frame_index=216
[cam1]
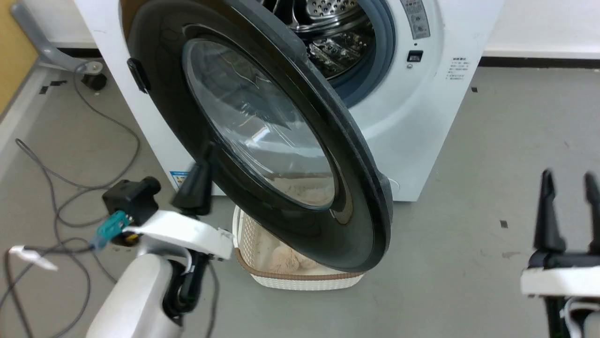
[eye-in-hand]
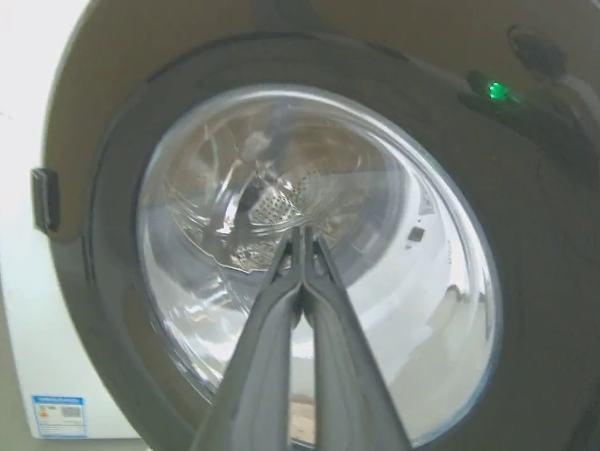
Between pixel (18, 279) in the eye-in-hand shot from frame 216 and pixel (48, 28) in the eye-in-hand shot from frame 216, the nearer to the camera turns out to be pixel (48, 28) in the eye-in-hand shot from frame 216.
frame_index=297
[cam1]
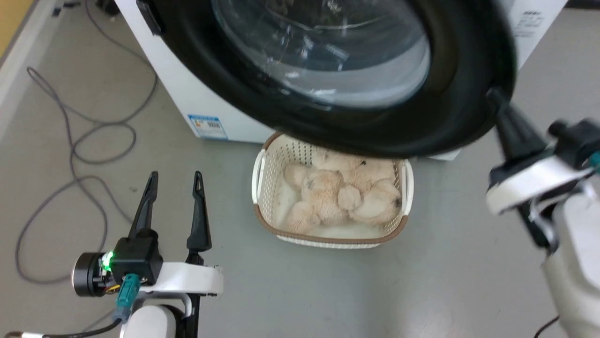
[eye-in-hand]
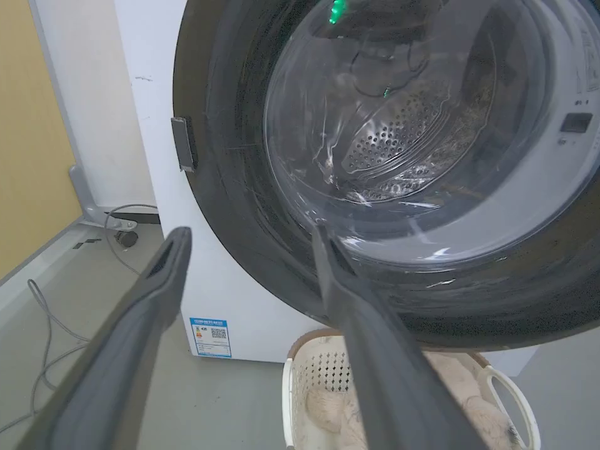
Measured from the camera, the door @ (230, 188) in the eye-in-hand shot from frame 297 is 37.2 centimeters away.
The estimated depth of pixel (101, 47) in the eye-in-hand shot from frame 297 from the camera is 76.6 centimeters.
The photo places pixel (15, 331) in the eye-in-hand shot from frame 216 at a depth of 39.2 centimeters.
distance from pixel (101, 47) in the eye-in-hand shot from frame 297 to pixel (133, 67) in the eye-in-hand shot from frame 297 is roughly 66.4 centimeters
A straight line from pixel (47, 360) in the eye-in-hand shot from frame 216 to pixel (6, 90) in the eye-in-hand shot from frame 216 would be 35.6 centimeters long.
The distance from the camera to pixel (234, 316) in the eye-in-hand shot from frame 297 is 53.1 centimeters.
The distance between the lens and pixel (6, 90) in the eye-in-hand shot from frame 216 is 26.7 centimeters.
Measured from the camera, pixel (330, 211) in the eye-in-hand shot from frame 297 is 44.9 centimeters away.
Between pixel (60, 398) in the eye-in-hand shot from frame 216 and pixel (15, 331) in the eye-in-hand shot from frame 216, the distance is 14.3 centimeters.
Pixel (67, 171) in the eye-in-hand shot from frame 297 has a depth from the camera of 88.8 centimeters.
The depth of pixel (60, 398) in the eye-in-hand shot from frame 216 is 46.2 centimeters.
